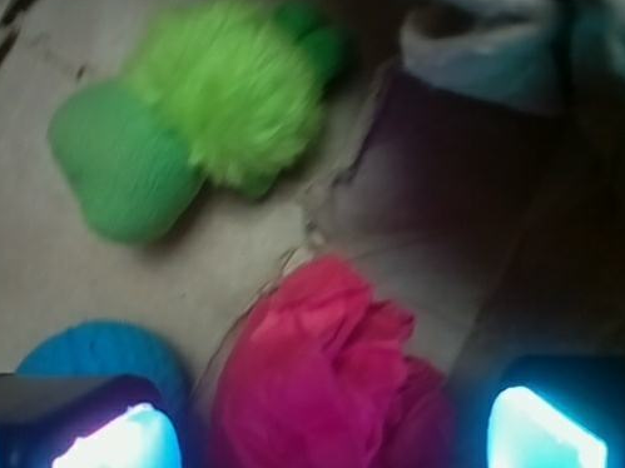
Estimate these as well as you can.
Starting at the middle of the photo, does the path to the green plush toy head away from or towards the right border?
Away from
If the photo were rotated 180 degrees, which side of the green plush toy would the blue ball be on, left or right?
Right
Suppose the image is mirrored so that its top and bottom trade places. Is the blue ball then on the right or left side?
Left
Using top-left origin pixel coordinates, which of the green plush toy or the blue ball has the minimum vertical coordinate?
The green plush toy
